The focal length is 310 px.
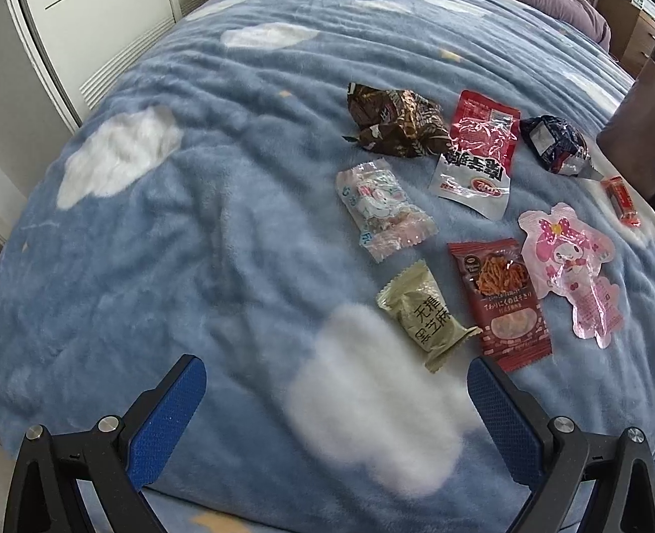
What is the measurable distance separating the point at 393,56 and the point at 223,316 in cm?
31.1

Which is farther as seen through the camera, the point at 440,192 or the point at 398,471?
the point at 440,192

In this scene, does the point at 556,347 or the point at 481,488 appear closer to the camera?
the point at 481,488

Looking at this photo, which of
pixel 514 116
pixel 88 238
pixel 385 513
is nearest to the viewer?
pixel 385 513

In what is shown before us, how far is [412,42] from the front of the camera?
0.984ft

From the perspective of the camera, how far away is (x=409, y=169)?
0.203 meters

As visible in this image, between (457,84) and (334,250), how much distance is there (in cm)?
23.0

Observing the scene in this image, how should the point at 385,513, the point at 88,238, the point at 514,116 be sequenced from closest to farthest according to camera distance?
the point at 385,513 → the point at 88,238 → the point at 514,116

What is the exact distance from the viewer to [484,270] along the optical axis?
165mm

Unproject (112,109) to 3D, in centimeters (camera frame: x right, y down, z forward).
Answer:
(-27.8, -20.1, 28.8)

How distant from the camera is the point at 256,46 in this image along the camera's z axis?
311 millimetres

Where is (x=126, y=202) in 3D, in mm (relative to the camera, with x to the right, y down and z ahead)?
(-162, -51, 207)

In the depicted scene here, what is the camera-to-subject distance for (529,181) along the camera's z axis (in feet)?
0.648

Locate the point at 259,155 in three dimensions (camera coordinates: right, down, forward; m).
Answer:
(-0.050, -0.082, 0.215)

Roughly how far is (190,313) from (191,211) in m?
0.074

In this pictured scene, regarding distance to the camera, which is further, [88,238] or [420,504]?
[88,238]

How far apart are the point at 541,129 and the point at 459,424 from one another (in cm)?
25.3

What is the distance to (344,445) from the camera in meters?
0.126

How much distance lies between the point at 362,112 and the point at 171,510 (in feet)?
0.956

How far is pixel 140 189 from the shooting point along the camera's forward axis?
213 mm

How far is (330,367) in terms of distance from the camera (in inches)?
5.74

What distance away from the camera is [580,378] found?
133 millimetres

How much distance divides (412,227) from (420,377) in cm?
8.4
